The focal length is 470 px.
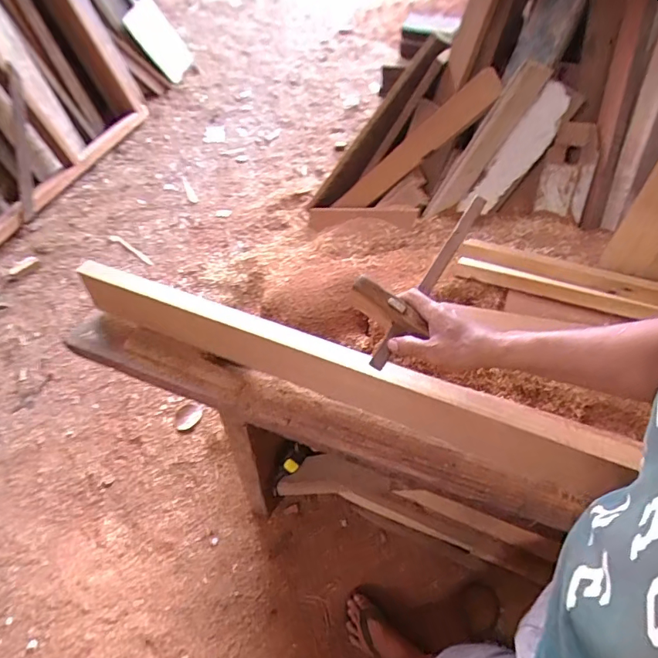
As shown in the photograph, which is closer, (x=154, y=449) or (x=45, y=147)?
(x=154, y=449)

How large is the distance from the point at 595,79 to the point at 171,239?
5.427 feet

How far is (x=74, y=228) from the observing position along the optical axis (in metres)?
2.171

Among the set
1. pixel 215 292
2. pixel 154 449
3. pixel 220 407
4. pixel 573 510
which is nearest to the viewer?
pixel 573 510

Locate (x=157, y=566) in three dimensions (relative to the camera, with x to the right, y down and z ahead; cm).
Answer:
(-46.3, 64.0, 127.2)

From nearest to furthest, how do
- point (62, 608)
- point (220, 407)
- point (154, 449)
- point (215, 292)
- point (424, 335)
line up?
point (424, 335) < point (220, 407) < point (62, 608) < point (154, 449) < point (215, 292)

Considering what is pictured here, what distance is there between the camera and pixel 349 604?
1.216 m

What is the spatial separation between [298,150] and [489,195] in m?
1.364

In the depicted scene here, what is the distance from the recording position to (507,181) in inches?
55.15

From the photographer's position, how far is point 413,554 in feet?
4.232

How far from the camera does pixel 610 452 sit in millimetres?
631

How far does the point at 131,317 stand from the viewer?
3.048ft

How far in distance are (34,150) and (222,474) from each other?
1.945 meters

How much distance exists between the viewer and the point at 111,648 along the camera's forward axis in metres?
1.159

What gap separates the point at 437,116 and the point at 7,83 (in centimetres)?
197.0

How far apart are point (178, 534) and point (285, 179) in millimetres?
1674

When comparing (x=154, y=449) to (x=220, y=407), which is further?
(x=154, y=449)

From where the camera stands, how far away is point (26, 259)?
2005mm

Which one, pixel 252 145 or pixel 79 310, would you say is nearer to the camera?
pixel 79 310

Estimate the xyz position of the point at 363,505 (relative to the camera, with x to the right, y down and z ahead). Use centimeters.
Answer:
(9.6, 49.6, 132.5)

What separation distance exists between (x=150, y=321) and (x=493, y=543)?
0.891 m

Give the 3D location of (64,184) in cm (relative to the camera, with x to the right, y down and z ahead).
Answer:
(-129.9, -70.8, 231.7)

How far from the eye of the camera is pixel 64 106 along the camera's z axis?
2.363m
